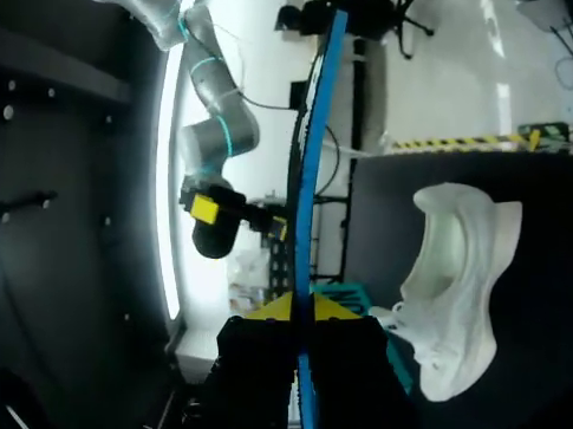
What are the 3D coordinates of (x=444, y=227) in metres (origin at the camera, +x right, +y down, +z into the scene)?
(0.173, 0.017, 0.235)

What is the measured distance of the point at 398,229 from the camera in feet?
1.623

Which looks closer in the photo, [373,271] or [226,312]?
[373,271]

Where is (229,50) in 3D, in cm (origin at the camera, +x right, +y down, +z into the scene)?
(-81.5, -220.2, 279.7)

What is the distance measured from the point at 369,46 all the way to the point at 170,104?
2618 millimetres

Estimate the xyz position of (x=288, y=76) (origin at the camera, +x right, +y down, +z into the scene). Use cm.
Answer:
(0.6, -175.5, 283.7)

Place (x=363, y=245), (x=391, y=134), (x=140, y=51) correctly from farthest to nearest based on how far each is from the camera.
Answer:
1. (x=140, y=51)
2. (x=391, y=134)
3. (x=363, y=245)

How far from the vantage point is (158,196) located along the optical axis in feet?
8.865

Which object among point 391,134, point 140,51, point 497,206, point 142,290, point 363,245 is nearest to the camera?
point 497,206

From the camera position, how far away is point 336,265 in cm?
339.9

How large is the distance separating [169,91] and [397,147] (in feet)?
8.689

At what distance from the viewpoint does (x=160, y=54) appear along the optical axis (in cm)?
253.9

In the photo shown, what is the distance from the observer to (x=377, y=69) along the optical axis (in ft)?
7.732

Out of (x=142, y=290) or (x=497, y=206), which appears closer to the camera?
(x=497, y=206)

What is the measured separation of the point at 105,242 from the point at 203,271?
4.863 feet

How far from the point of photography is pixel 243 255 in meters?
3.085

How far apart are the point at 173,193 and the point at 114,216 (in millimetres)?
925

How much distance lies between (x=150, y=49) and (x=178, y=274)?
3.316m

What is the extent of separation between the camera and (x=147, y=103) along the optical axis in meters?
2.712

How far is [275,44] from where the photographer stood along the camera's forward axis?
2752 millimetres

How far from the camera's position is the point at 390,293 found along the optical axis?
0.510 meters

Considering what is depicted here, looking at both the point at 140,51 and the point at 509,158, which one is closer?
the point at 509,158

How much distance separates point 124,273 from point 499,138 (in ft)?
13.561
